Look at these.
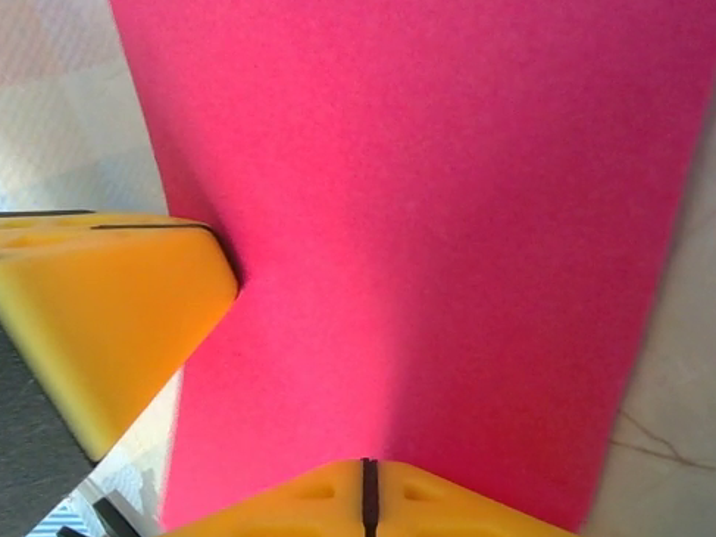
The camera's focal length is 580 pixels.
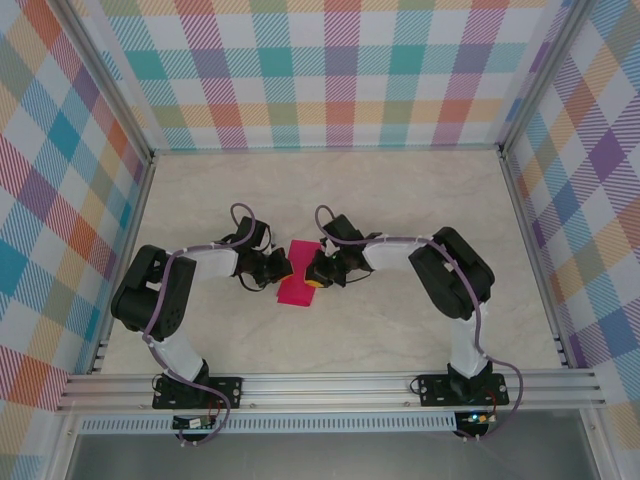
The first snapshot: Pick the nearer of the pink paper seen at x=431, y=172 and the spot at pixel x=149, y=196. the pink paper seen at x=431, y=172
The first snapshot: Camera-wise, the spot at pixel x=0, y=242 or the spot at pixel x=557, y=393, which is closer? the spot at pixel x=557, y=393
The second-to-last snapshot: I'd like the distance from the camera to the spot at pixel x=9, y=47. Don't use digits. fifteen centimetres
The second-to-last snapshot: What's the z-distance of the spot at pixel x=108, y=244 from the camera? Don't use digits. ten centimetres
